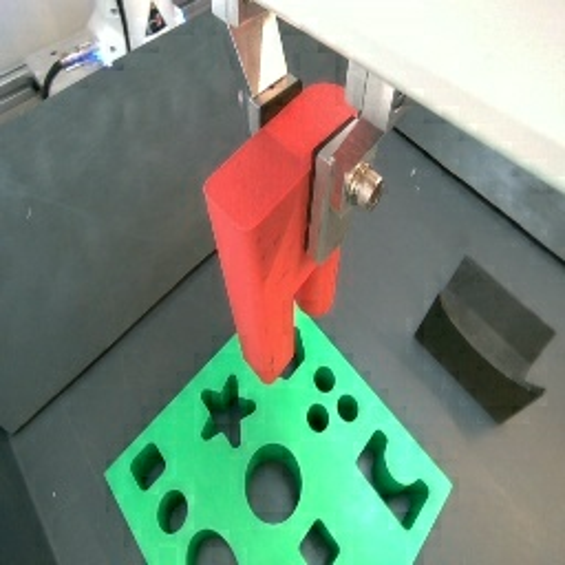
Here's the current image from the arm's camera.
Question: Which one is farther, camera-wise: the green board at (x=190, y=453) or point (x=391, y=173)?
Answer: Point (x=391, y=173), it's more distant.

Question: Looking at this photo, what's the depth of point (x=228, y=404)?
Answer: That's 38.4 centimeters.

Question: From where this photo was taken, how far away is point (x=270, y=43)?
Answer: Approximately 13.1 centimeters.

